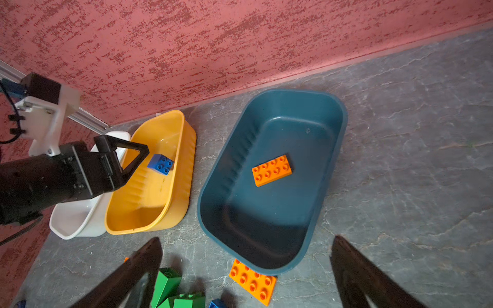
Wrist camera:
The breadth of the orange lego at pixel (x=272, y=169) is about 3 centimeters.
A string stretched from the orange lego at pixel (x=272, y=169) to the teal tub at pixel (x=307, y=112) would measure 11 centimeters.
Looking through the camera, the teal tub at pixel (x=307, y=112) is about 30 centimeters away.
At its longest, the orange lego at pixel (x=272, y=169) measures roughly 6 centimeters.
